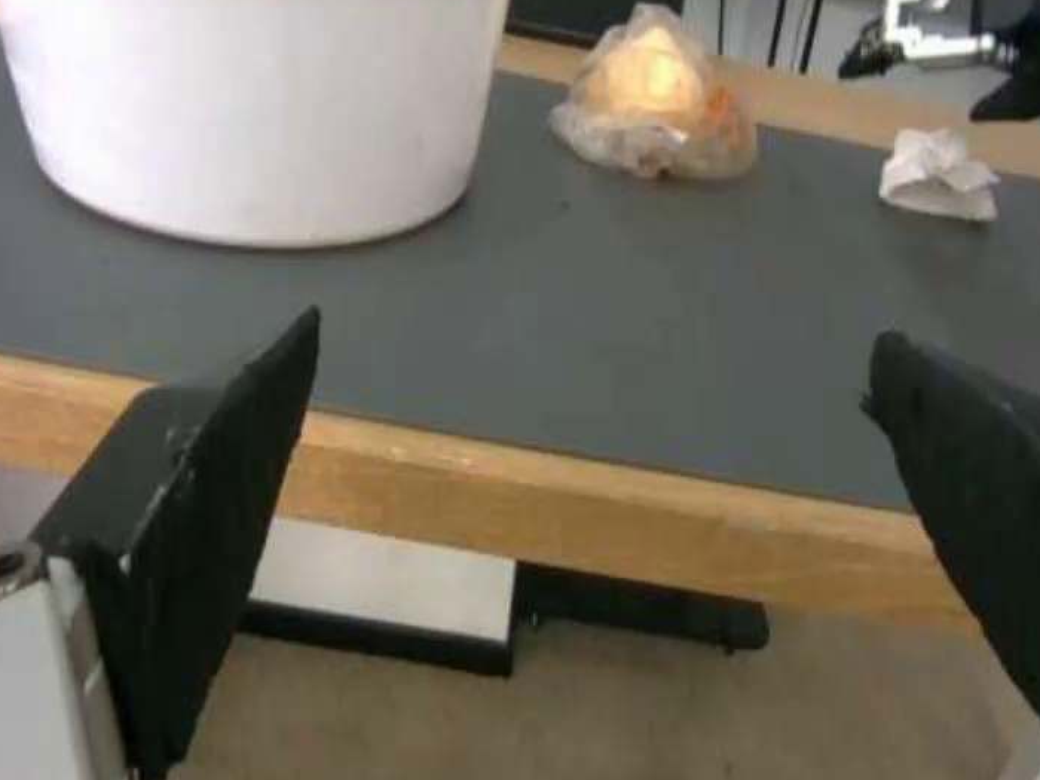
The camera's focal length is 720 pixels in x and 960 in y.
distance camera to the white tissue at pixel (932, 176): 43.3 centimetres
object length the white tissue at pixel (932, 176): 6.4 centimetres
